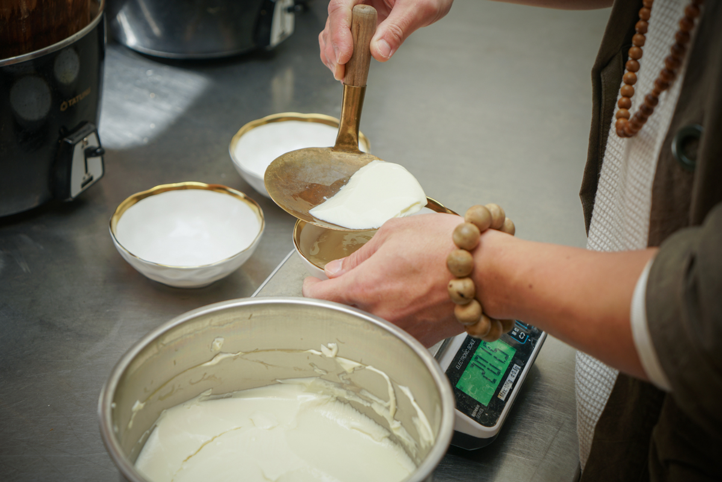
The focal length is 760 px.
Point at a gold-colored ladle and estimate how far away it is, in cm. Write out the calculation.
Position in the image: (337, 161)
Edge pixels: (298, 217), (374, 9)
Size in pixels = √((374 − 298)² + (217 − 9)²) = 221 px
Physical size ≈ 18.3 cm
Depth = focal length × physical size ÷ size in pixels = 760 × 18.3 ÷ 221 = 62.9 cm
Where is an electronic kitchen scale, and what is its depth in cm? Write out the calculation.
Position in the image: (486, 379)
Edge pixels: (456, 446), (517, 320)
Size in pixels = √((517 − 456)² + (446 − 320)²) = 140 px
Physical size ≈ 10.0 cm
Depth = focal length × physical size ÷ size in pixels = 760 × 10.0 ÷ 140 = 54.3 cm
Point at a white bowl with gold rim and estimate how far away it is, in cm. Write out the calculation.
Position in the image: (336, 241)
Edge pixels: (296, 253), (450, 209)
Size in pixels = √((450 − 296)² + (253 − 209)²) = 160 px
Physical size ≈ 12.8 cm
Depth = focal length × physical size ÷ size in pixels = 760 × 12.8 ÷ 160 = 60.8 cm
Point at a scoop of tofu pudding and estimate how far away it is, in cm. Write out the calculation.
Position in the image: (373, 198)
Edge pixels: (312, 215), (418, 184)
Size in pixels = √((418 − 312)² + (215 − 184)²) = 110 px
Physical size ≈ 8.6 cm
Depth = focal length × physical size ÷ size in pixels = 760 × 8.6 ÷ 110 = 59.4 cm
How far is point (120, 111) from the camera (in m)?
0.855
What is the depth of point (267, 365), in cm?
51.2
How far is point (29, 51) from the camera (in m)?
0.592
